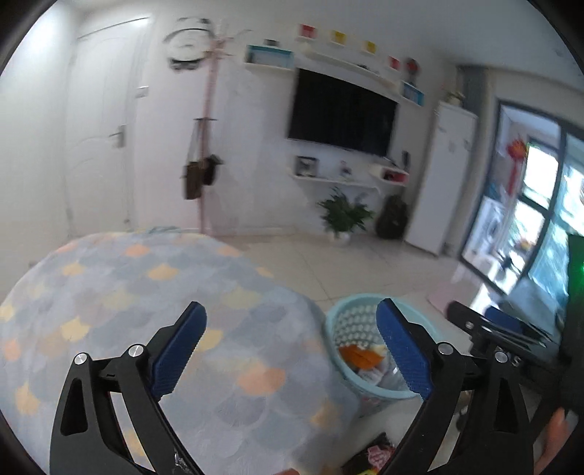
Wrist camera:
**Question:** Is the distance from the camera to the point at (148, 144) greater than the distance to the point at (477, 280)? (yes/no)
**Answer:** no

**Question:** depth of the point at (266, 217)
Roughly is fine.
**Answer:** 2.0 m

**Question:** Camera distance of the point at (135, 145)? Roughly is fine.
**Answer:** 1.4 m

